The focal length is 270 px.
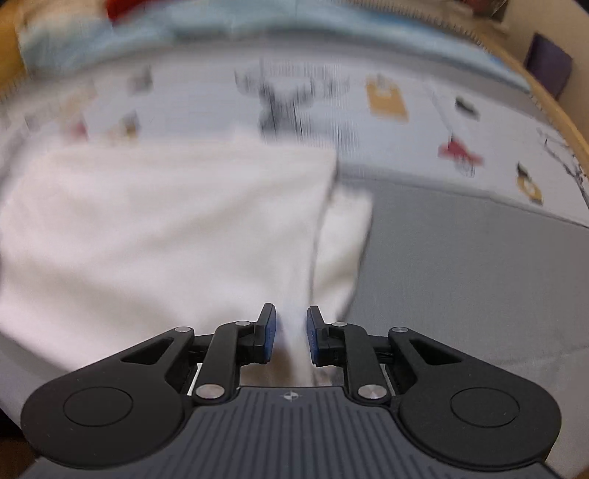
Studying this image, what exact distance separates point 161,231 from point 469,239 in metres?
0.301

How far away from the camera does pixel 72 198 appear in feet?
0.796

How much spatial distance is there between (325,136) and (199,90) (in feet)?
0.794

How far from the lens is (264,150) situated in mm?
272

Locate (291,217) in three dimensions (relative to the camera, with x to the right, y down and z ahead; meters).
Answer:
(0.000, -0.023, 0.217)

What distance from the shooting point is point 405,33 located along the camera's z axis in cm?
56.7

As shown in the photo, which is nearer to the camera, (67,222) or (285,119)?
(67,222)

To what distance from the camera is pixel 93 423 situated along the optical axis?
0.037m

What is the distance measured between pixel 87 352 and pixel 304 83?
1.511ft

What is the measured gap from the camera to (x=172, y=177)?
0.253 metres

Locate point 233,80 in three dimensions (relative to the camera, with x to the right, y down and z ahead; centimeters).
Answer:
(-9.9, -28.5, 40.4)

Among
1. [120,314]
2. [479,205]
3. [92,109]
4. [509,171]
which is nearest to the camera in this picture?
[120,314]

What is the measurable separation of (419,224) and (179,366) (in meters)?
0.252

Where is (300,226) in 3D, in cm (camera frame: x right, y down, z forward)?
(0.7, -1.6, 21.3)

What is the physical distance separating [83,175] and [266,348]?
0.327 meters

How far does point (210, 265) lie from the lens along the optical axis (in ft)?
0.667

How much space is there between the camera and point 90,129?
358mm

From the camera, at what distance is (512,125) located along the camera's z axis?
0.381 metres

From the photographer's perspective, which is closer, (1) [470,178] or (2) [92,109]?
(1) [470,178]

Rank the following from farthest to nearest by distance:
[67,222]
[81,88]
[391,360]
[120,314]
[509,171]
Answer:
[81,88]
[509,171]
[67,222]
[120,314]
[391,360]

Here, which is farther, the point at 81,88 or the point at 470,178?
the point at 81,88

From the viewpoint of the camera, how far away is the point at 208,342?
0.087 meters

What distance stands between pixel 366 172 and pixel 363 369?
26.0cm
